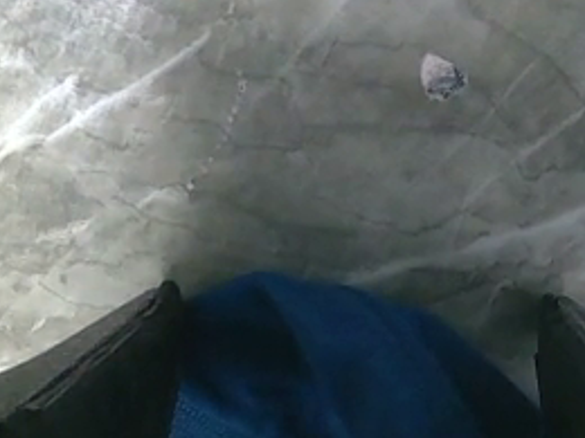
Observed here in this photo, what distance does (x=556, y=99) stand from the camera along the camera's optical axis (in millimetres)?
126

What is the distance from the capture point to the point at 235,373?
0.512 ft

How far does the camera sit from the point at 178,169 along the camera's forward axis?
0.14m

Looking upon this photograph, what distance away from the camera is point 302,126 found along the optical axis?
134mm

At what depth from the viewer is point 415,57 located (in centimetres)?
12.5

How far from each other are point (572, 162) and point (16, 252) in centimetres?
9.3

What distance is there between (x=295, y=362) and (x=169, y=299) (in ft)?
0.08

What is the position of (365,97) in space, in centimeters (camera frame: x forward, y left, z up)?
(13.0, -1.1, 1.8)

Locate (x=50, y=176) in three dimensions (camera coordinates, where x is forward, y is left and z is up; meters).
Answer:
(0.144, 0.038, 0.007)

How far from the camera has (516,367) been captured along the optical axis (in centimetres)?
15.6

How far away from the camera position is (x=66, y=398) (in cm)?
10.2

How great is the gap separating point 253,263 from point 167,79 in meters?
0.04

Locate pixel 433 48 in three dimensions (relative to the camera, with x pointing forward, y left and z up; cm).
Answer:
(12.4, -2.0, 2.4)

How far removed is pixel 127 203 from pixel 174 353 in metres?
0.03

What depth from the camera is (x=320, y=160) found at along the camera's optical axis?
13.7 centimetres

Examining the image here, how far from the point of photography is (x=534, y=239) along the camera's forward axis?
5.52 inches

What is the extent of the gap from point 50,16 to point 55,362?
0.05 meters
